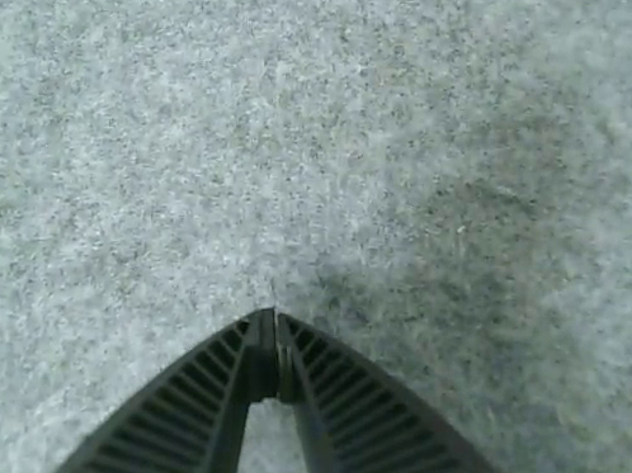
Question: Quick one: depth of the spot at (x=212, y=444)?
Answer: 0.089 metres.

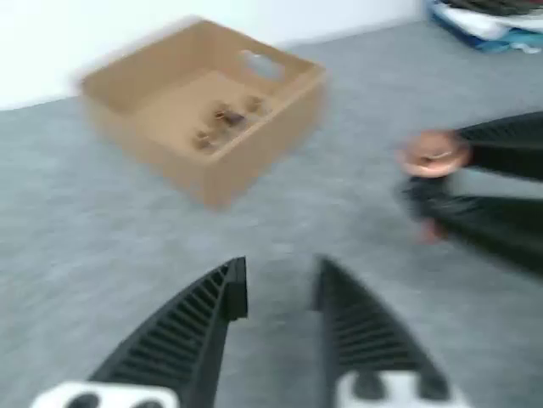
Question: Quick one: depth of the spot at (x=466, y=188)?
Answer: 0.385 metres.

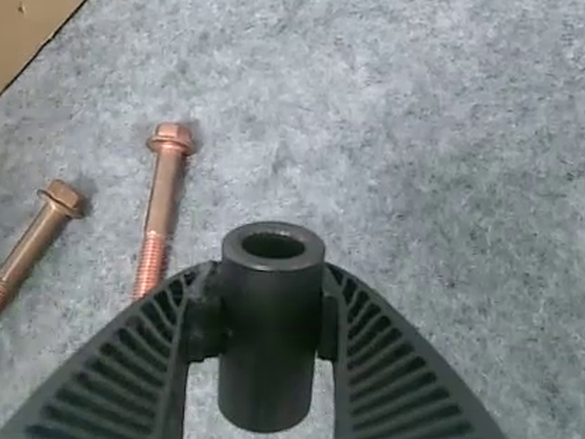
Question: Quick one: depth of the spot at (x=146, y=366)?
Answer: 0.100 metres.

